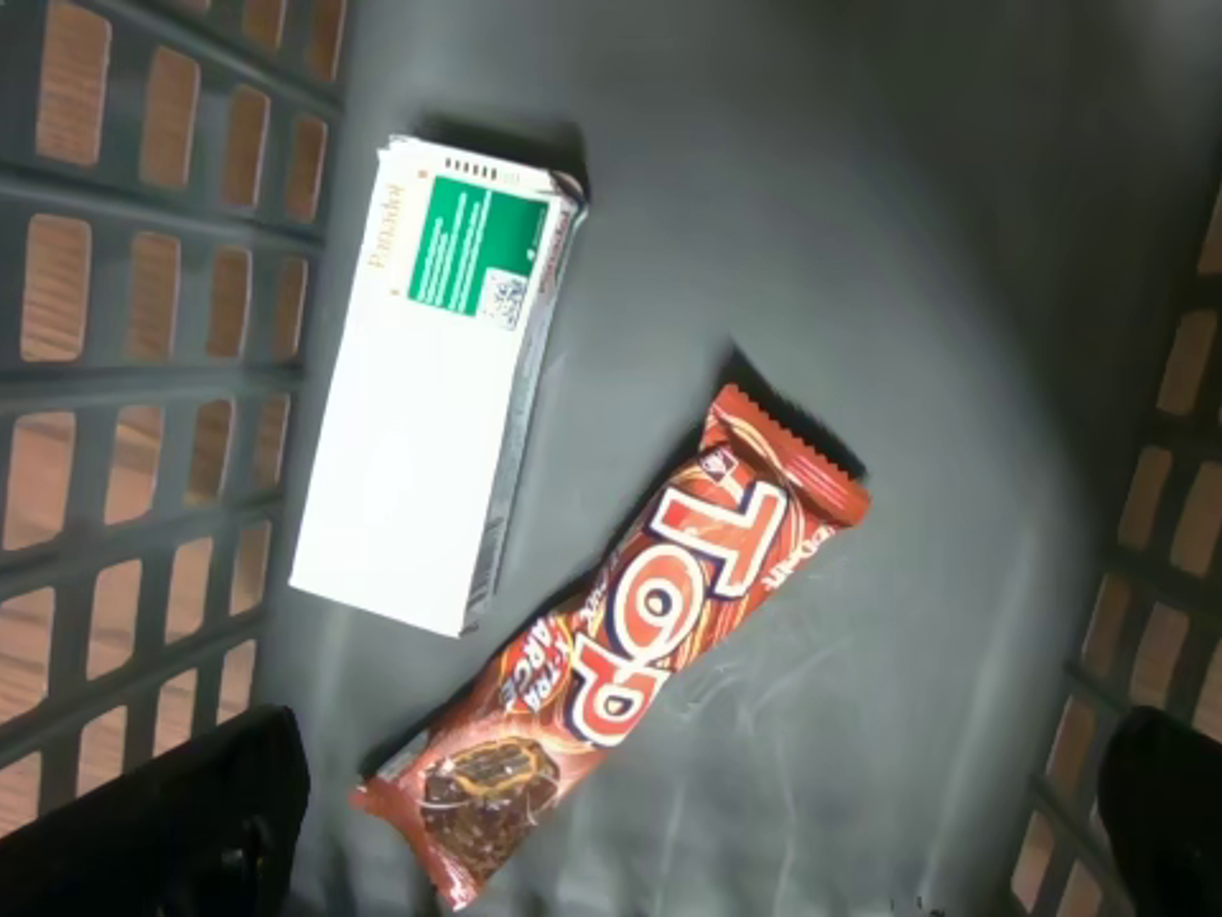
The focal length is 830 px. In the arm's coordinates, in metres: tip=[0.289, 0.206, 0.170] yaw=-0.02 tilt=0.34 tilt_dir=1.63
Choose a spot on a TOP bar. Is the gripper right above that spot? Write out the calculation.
TOP bar: at (614, 635)
Where the gripper would land: (705, 528)
Offset right in the image ≈ -0.024 m
Offset up in the image ≈ -0.031 m
Image right, in the arm's axes = (cos(yaw), sin(yaw)) = (cos(-0.02), sin(-0.02)) = (1.000, -0.020)
Image up, in the arm's axes = (-sin(yaw), cos(yaw)) = (0.020, 1.000)
Move = offset right × image right + offset up × image up = -0.024 × (1.000, -0.020) + (-0.031) × (0.020, 1.000) = (-0.025, -0.031) m
Target = tip + move = (0.289, 0.206) + (-0.025, -0.031) = (0.264, 0.175) m
Distance to move = √((-0.025)² + (-0.031)²) = 0.040 m
Lined up (within 0.02 m)? 0.040 ≥ 0.02, so no
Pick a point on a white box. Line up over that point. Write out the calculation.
White box: at (439, 383)
Where the gripper would land: (705, 528)
Offset right in the image ≈ -0.072 m
Offset up in the image ≈ 0.038 m
Image right, in the arm's axes = (cos(yaw), sin(yaw)) = (cos(-0.02), sin(-0.02)) = (1.000, -0.020)
Image up, in the arm's axes = (-sin(yaw), cos(yaw)) = (0.020, 1.000)
Move = offset right × image right + offset up × image up = -0.072 × (1.000, -0.020) + 0.038 × (0.020, 1.000) = (-0.071, 0.039) m
Target = tip + move = (0.289, 0.206) + (-0.071, 0.039) = (0.218, 0.245) m
Distance to move = √((-0.071)² + 0.039²) = 0.081 m
Lined up to begin with (within 0.02 m)? 0.081 ≥ 0.02, so no
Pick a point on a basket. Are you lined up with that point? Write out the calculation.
Basket: at (897, 383)
Where the gripper would land: (705, 528)
Offset right in the image ≈ 0.055 m
Offset up in the image ≈ 0.039 m
Image right, in the arm's axes = (cos(yaw), sin(yaw)) = (cos(-0.02), sin(-0.02)) = (1.000, -0.020)
Image up, in the arm's axes = (-sin(yaw), cos(yaw)) = (0.020, 1.000)
Move = offset right × image right + offset up × image up = 0.055 × (1.000, -0.020) + 0.039 × (0.020, 1.000) = (0.056, 0.038) m
Target = tip + move = (0.289, 0.206) + (0.056, 0.038) = (0.345, 0.244) m
Distance to move = √(0.056² + 0.038²) = 0.068 m
Lined up (within 0.02 m)? 0.068 ≥ 0.02, so no
